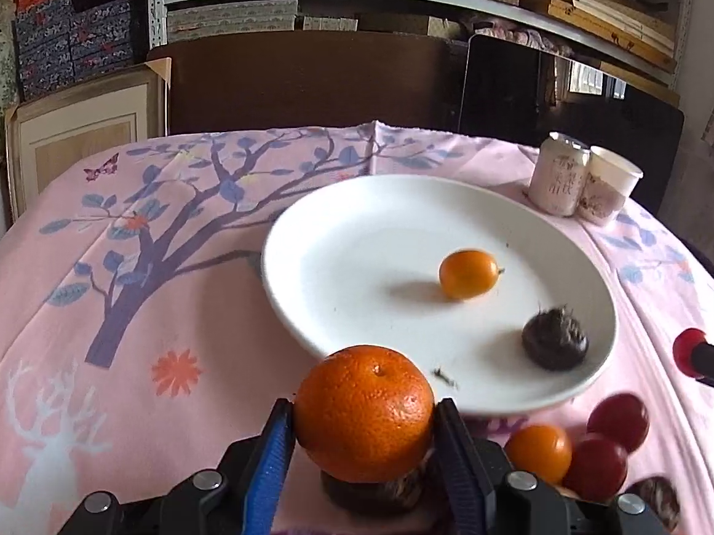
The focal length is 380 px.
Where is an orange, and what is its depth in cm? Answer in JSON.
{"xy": [363, 406], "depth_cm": 10.4}
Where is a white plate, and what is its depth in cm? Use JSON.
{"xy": [353, 259], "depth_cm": 28.3}
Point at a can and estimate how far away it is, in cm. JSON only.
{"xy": [558, 181], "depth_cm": 36.9}
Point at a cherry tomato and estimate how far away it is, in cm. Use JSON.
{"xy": [619, 417], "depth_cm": 17.0}
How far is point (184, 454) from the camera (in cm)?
16.8
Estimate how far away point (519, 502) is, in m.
0.069
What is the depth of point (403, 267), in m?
0.282
